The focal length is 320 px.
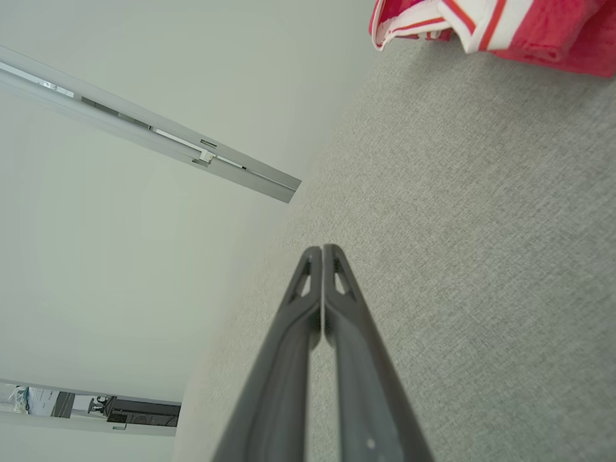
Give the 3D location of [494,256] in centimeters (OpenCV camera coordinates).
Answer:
(9.5, 1.3, 16.1)

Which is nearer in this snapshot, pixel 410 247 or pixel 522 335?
pixel 522 335

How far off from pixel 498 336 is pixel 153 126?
725 mm

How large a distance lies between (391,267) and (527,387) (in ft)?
0.357

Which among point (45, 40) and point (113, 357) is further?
point (113, 357)

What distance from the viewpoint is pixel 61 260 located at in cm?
81.0

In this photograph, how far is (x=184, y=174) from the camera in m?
0.738

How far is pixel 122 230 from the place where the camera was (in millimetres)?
798

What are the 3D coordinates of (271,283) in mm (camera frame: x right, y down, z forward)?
(-52, 73, 445)

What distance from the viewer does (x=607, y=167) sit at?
5.07 inches

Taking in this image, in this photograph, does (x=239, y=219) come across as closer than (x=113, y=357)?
Yes

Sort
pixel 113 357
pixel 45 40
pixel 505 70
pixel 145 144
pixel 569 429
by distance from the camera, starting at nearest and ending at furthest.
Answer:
pixel 569 429, pixel 505 70, pixel 45 40, pixel 145 144, pixel 113 357

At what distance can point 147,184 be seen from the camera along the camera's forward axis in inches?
29.20

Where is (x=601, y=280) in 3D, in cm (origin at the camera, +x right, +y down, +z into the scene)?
(11.5, 1.9, 12.0)

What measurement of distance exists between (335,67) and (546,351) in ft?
2.125

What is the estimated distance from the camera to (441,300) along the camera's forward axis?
0.181 metres

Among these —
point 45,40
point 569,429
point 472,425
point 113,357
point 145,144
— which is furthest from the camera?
point 113,357

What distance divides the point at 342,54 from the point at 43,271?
2.952ft

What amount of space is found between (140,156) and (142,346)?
2.167ft

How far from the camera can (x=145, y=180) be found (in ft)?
2.415

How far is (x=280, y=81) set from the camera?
0.654 m

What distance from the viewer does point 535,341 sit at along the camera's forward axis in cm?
13.4

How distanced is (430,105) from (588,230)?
16.1cm
